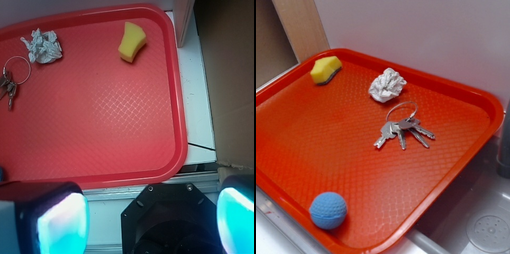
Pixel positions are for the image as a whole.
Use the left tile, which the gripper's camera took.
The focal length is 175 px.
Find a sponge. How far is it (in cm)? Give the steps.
Location: (132, 42)
Opposite edges: (127, 62), (137, 25)
Span in pixels = √((137 − 127)² + (62 − 25)²) = 38 px
Actual span ≈ 5.9 cm
Depth = focal length × actual span ÷ span in pixels = 175 × 5.9 ÷ 38 = 27.2 cm
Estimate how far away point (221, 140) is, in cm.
26.6
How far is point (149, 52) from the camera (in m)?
0.304
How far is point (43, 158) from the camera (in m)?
0.290
